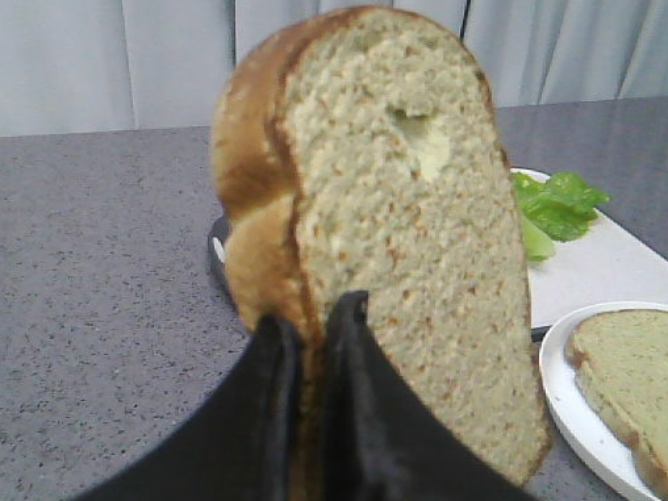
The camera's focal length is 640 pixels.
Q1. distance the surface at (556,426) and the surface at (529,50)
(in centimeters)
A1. Looks like 59.8 centimeters.

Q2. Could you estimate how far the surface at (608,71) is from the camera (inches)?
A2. Roughly 35.2 inches from the viewpoint.

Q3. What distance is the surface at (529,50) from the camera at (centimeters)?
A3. About 83.7 centimeters from the camera.

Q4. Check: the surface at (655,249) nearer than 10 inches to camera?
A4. no

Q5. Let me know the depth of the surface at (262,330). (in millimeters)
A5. It's about 115 millimeters away.

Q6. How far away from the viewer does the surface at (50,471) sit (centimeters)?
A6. It's about 33.5 centimeters away.

